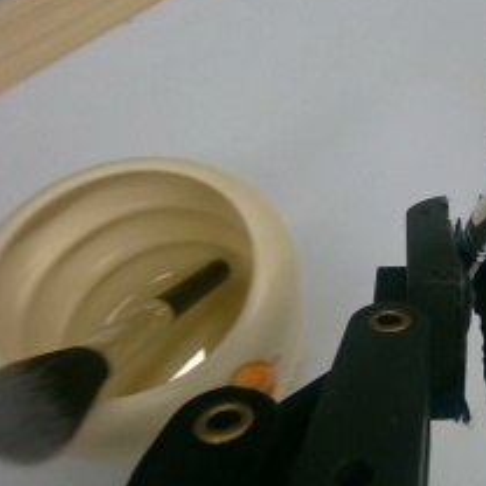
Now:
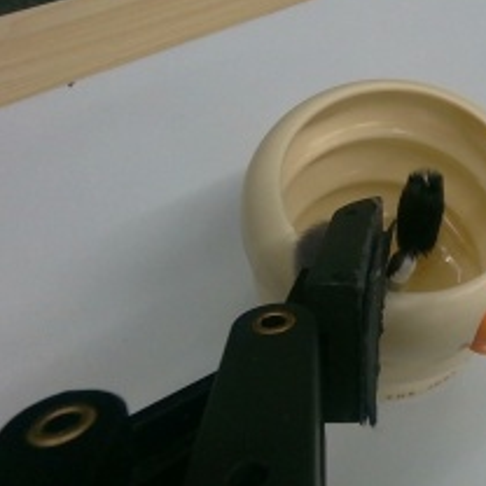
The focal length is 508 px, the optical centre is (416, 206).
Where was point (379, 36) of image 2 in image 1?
[157, 76]
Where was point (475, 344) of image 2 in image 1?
hidden
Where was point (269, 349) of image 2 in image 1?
on the gripper
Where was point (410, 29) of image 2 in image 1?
[190, 61]
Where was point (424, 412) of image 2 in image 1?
hidden
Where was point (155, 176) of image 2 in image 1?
out of view
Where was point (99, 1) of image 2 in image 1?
out of view
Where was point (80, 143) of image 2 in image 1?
out of view
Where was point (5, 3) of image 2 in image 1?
out of view
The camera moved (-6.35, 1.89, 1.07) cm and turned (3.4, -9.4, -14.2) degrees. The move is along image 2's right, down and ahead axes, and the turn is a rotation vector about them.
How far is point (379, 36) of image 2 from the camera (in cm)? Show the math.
Same point in image 1: (157, 76)
Lens distortion: small
With the camera's turn undone = (157, 76) rotated by (-3.4, 9.4, 14.2) degrees = (289, 69)
Parallax in x = 289 - 379 = -90 px
Pixels from centre = 289 - 416 = -127 px
Depth = (focal length × move right - pixels from centre × move ahead) / parallax = (508 × (-6.35) - (-127) × 1.07) / (-90) = (-3225.8 - (-135.89)) / (-90) = -3089.91 / (-90) = 34.3 cm
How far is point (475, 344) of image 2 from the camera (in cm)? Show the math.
Same point in image 1: hidden, so can't triangulate
Depth by eye ≈ 15.2 cm
